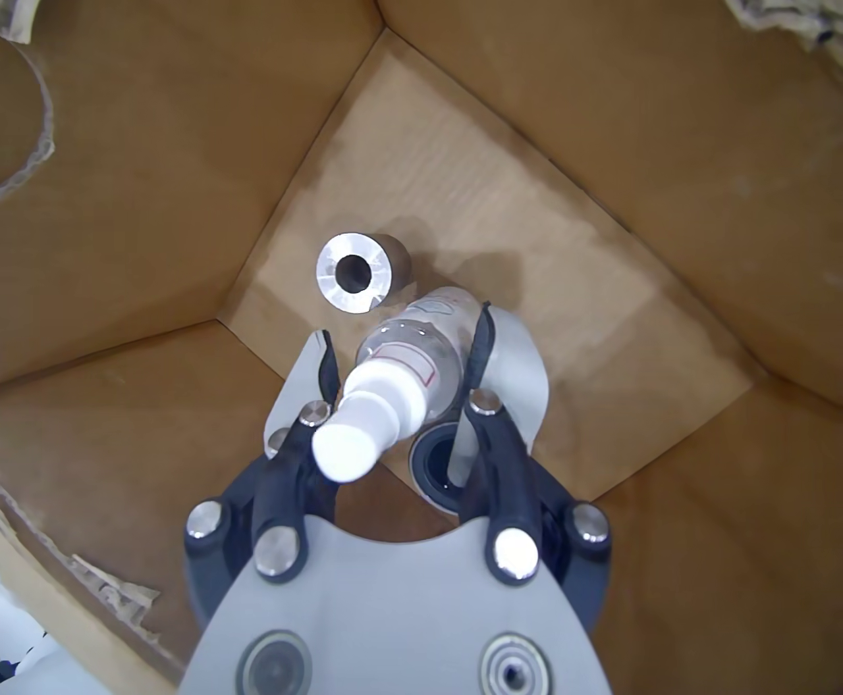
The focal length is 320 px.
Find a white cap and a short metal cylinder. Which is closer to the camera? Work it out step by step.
White cap: at (359, 438), depth ≈ 7.4 cm
Short metal cylinder: at (353, 273), depth ≈ 15.5 cm
Comparison: 7.4 < 15.5
Closer to the camera: white cap
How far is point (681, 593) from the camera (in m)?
0.126
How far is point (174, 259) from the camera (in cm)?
16.0
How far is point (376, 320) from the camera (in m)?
0.205
